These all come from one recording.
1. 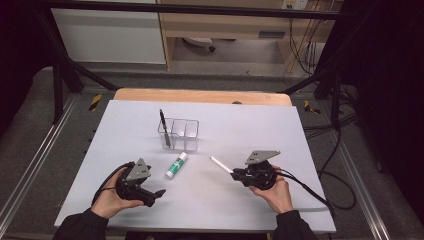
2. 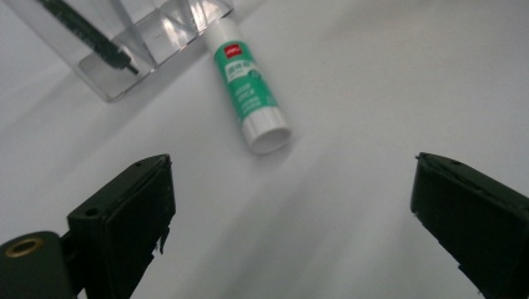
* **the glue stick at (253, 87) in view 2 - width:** 0.022 metres
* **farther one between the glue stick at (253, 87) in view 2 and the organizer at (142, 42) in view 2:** the organizer
